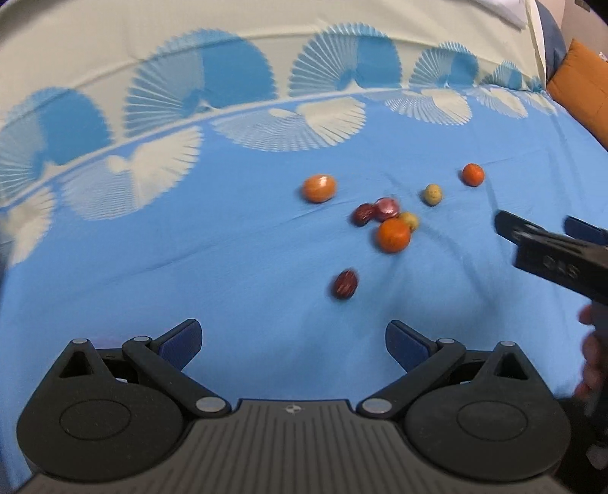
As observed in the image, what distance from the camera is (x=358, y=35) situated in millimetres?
427

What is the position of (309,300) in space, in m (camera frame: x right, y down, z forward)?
(0.013, 0.046, 0.279)

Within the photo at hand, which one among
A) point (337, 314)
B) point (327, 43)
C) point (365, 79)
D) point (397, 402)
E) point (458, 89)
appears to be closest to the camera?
point (397, 402)

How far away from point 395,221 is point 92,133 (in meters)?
0.494

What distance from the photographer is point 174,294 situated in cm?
28.8

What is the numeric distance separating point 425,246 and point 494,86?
736mm

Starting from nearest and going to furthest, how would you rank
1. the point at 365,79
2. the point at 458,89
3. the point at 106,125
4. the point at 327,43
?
1. the point at 106,125
2. the point at 327,43
3. the point at 365,79
4. the point at 458,89

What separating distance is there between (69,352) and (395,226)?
0.990 feet

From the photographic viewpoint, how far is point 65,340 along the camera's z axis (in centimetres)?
24.8

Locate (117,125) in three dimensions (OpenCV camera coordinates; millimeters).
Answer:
(-306, -220, 375)

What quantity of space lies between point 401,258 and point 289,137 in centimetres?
26.2

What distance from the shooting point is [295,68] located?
444 mm

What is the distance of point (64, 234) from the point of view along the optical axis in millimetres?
338

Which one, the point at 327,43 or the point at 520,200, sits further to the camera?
the point at 327,43

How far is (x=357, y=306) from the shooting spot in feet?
0.890

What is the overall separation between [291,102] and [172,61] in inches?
9.18

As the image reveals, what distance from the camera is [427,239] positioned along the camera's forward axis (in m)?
0.312

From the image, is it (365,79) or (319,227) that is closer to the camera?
(319,227)

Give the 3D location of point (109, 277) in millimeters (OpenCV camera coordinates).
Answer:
(-235, 30, 299)

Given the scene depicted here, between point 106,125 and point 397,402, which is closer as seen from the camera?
point 397,402

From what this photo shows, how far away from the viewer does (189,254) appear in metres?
0.315

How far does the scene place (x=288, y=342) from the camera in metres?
0.255

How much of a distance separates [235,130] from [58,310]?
390 mm
